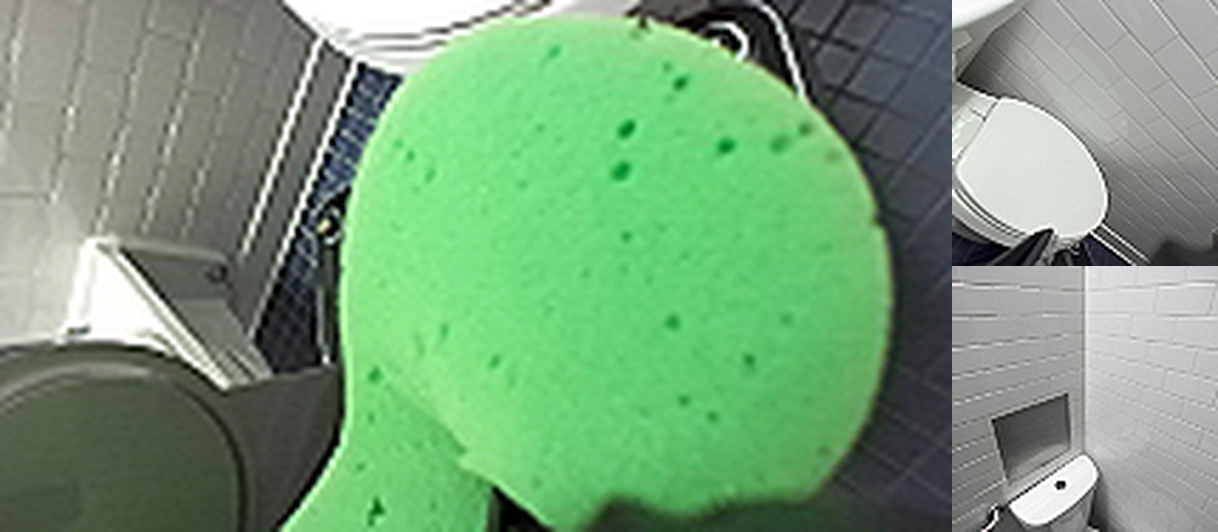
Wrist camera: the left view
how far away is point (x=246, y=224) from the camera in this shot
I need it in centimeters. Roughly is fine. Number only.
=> 129
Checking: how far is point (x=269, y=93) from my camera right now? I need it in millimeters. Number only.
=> 1165
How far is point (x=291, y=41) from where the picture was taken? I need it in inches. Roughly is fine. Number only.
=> 45
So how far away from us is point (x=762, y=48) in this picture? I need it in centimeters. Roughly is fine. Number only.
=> 43
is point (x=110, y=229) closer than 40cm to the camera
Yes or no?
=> No
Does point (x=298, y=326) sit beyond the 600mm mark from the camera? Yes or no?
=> Yes
